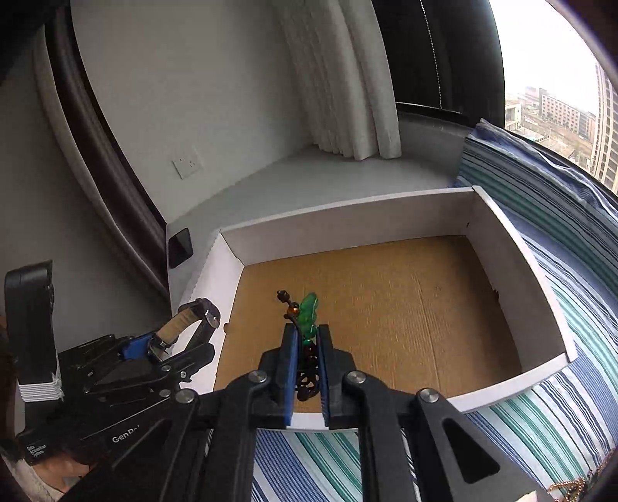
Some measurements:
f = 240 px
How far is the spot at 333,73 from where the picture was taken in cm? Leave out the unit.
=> 49.0
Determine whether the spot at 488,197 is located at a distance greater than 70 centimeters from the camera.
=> no
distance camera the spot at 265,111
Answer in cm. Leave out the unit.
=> 69.9
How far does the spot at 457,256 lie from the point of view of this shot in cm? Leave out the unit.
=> 34.1
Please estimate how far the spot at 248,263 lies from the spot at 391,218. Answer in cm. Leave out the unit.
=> 28.0
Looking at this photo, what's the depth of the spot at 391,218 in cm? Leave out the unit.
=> 36.6
